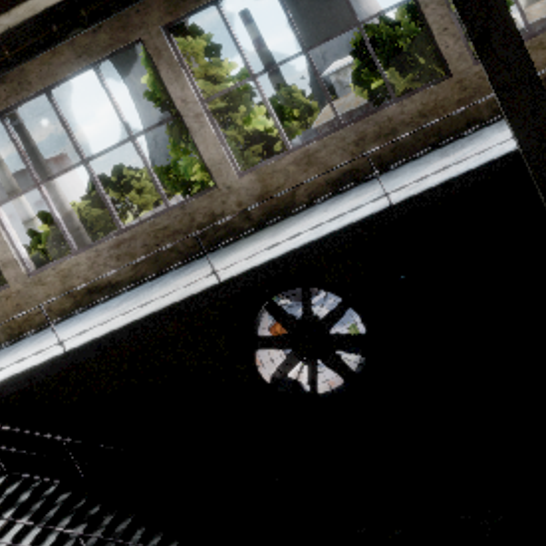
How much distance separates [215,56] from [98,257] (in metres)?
18.5

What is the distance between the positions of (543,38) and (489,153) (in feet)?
8.79

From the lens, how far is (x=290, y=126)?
92.1 ft

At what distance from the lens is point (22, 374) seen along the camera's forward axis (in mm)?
9227

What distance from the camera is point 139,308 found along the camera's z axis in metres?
9.19

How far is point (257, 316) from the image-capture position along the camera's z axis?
11.0m

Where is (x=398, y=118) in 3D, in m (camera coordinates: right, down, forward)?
(1.91, -2.37, 9.24)

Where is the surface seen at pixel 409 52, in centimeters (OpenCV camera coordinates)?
(505, -817, 2199)

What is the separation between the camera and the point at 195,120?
10.1 m

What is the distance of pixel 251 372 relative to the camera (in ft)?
36.8

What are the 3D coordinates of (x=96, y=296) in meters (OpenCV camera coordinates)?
(-2.83, 0.25, 11.58)

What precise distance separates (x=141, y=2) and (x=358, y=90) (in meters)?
18.0

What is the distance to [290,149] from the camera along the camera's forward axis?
9.92 meters

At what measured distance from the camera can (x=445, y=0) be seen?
8526mm

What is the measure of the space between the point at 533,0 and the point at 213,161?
176 feet

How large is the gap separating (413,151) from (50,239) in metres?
57.4

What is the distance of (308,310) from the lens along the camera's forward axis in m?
10.7
